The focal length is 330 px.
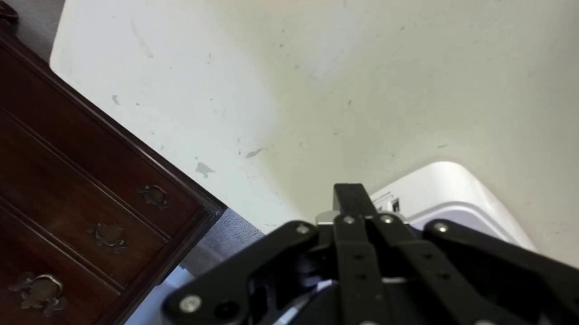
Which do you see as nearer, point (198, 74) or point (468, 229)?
point (468, 229)

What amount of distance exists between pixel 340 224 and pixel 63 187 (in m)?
0.825

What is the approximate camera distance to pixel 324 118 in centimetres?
17.6

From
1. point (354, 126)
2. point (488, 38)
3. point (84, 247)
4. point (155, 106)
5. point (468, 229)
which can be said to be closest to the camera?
point (468, 229)

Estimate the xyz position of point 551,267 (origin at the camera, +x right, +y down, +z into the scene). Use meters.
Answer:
(0.076, 0.030, 0.098)

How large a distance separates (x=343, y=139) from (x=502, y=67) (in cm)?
7.8

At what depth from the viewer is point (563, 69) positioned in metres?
0.141

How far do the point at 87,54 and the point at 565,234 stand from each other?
28.3 centimetres

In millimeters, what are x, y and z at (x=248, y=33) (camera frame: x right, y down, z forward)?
(-22, -65, 164)

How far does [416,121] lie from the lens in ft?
0.543

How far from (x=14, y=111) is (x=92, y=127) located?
164mm

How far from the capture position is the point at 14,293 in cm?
58.1

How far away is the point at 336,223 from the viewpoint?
0.414 ft

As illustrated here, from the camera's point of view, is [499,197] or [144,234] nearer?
[499,197]

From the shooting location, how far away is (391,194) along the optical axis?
180 mm

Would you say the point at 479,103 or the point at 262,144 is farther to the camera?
the point at 262,144

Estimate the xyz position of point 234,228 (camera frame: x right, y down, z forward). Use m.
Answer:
(-0.202, 0.221, 1.153)

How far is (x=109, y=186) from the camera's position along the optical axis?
2.706 ft

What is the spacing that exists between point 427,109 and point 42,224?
2.577ft

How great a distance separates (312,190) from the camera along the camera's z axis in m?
0.198

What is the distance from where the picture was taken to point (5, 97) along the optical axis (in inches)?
31.47

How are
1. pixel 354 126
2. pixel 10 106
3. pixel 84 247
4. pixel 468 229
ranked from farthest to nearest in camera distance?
1. pixel 10 106
2. pixel 84 247
3. pixel 354 126
4. pixel 468 229

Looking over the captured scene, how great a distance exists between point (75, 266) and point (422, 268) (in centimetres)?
76.1
